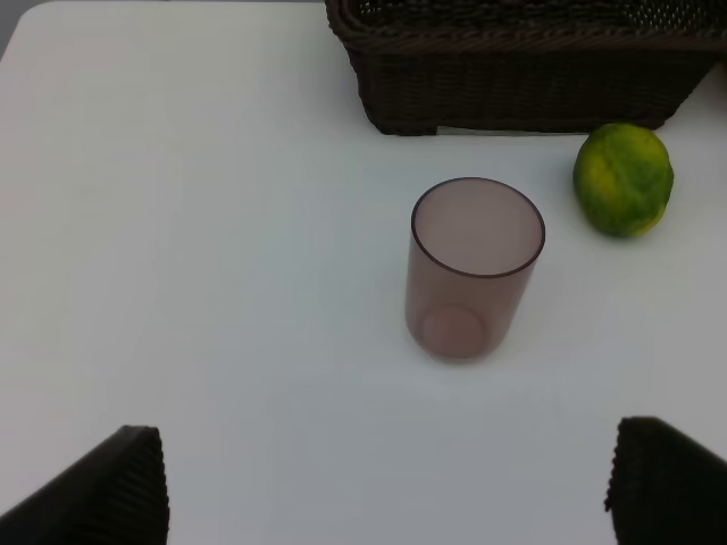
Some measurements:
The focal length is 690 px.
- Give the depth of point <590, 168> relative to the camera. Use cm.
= 45.1
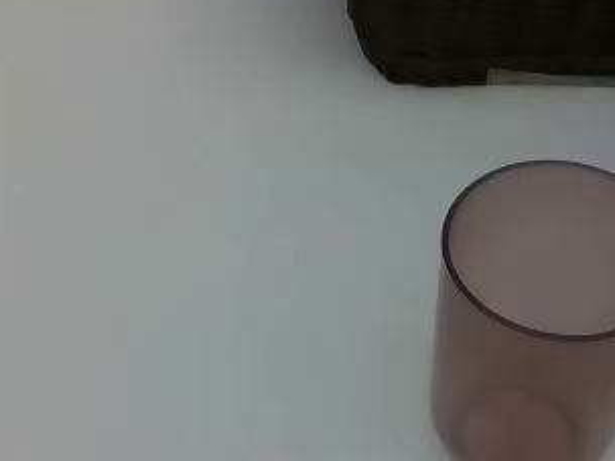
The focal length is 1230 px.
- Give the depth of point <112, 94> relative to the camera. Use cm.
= 53.5
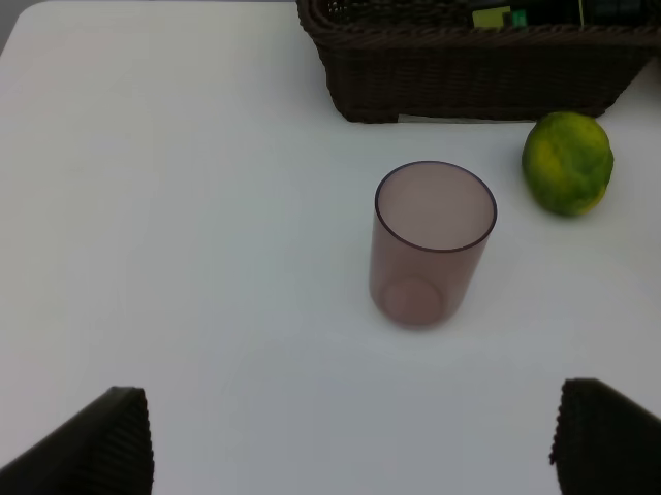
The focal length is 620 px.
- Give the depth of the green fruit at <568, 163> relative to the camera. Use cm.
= 43.0
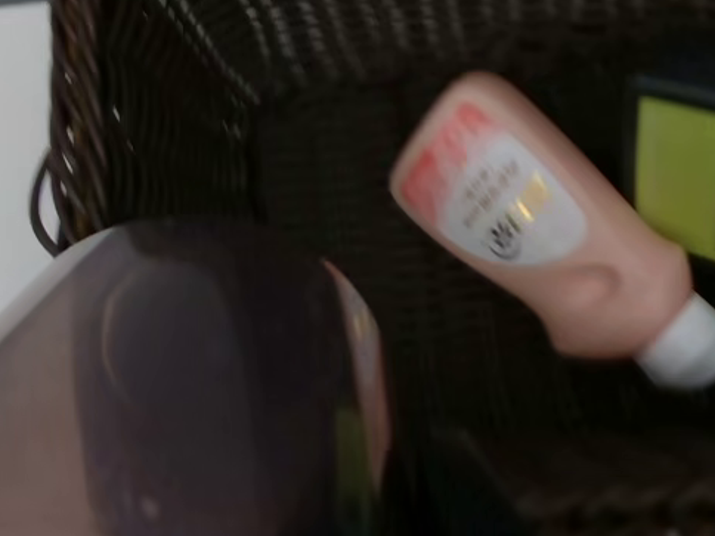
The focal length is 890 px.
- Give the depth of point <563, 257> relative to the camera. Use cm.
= 27.6
